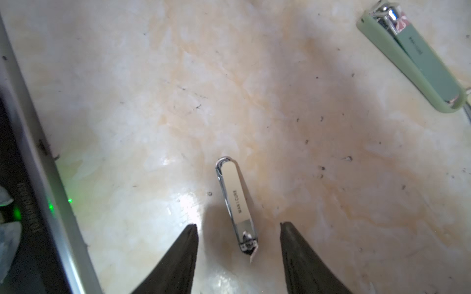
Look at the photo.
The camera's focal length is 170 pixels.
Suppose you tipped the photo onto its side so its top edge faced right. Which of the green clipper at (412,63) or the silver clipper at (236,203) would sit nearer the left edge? the silver clipper
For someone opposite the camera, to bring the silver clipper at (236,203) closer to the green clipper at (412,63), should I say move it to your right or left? left
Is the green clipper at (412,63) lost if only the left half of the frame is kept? yes
